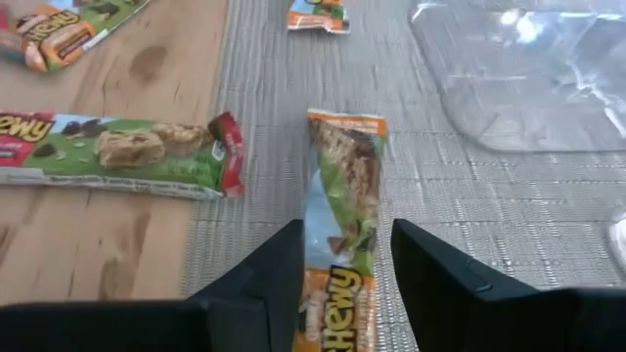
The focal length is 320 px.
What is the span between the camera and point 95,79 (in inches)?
6.83

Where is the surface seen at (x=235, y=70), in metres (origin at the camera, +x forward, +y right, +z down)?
(0.192, -0.051, -0.065)

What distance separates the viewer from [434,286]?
7.1 centimetres

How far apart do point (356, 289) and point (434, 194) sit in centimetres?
7.4

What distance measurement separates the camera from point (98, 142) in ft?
0.438

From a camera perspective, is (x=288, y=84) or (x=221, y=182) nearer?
(x=221, y=182)

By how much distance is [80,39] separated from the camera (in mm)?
176

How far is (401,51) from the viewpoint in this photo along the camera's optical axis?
0.224 m

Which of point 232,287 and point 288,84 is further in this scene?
point 288,84

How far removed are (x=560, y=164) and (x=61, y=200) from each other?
259mm

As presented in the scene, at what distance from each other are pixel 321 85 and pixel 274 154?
60mm

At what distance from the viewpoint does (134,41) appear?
194 mm

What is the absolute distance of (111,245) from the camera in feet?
0.420

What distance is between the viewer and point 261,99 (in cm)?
18.2

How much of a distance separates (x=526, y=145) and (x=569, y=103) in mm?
64

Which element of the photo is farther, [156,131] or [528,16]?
[528,16]

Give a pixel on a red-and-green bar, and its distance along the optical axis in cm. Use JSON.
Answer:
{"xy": [116, 152], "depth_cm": 13.2}

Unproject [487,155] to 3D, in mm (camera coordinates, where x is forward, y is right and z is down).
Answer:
(181, 97, -12)
